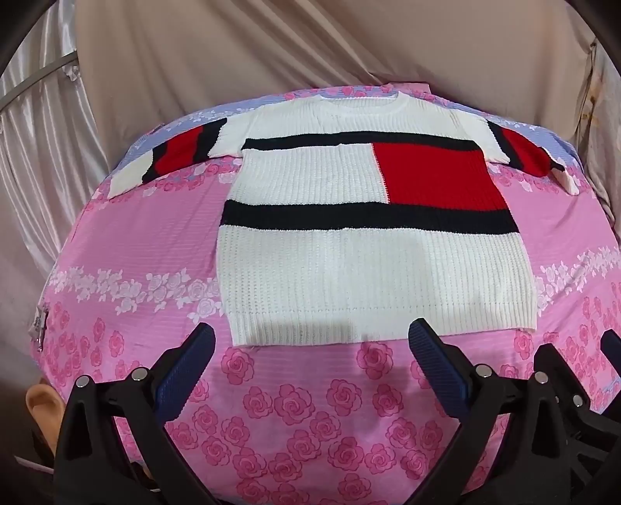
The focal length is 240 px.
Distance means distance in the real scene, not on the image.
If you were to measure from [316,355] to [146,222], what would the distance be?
1.379 feet

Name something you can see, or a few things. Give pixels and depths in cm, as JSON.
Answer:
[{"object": "sweater", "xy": [369, 241], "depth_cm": 32.1}, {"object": "curtain", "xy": [272, 51], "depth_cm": 48.7}, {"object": "pink rose-print sheet", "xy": [136, 241], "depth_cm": 38.3}]

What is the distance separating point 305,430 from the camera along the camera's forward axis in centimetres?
20.0

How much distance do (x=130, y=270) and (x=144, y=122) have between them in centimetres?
62.4

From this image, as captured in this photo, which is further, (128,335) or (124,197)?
(124,197)

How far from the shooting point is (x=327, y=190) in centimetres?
37.8

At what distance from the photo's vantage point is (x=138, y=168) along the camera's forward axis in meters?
0.512

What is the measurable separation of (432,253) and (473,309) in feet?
0.311

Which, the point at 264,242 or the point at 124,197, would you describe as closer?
the point at 264,242

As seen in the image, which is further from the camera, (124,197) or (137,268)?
(124,197)

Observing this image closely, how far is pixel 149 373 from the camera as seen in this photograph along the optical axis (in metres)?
0.062

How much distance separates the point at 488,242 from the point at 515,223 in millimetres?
87

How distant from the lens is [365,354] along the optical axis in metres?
0.241

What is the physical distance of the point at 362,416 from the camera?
203 millimetres

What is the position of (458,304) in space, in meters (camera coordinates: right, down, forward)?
(0.182, 0.061, 0.253)

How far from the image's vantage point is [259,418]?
21.1 cm

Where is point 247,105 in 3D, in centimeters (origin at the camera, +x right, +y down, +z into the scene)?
(-17.5, -41.6, 56.1)

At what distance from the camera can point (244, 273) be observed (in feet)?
1.031
